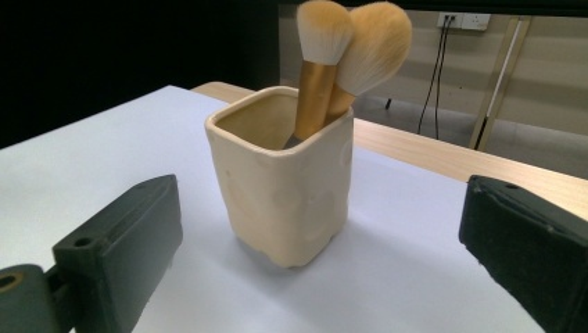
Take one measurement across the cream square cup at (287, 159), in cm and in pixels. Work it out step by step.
True span ≈ 13.6 cm
Opposite edges: (271, 87), (310, 260)
Span in the image = √((310 - 271)² + (260 - 87)²) = 177 px
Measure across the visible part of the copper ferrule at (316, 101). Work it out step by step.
True span ≈ 1.7 cm
Opposite edges: (298, 99), (327, 103)
Span in the image = √((327 - 298)² + (103 - 99)²) = 29 px
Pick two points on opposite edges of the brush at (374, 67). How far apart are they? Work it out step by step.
True span ≈ 3.1 cm
Opposite edges: (342, 59), (394, 72)
Span in the image = √((394 - 342)² + (72 - 59)²) = 54 px
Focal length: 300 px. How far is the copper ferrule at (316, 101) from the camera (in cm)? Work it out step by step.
Distance from the camera = focal length × true span / span in the image = 300 × 1.7 / 29 = 17.6 cm
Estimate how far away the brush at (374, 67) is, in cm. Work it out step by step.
Distance from the camera = focal length × true span / span in the image = 300 × 3.1 / 54 = 17.2 cm
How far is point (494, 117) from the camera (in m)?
1.26
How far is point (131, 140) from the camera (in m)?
0.41
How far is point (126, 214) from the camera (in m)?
0.07
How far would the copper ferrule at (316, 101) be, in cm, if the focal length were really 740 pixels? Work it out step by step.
Distance from the camera = focal length × true span / span in the image = 740 × 1.7 / 29 = 43.4 cm
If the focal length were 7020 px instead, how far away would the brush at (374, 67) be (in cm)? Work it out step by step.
Distance from the camera = focal length × true span / span in the image = 7020 × 3.1 / 54 = 403.0 cm
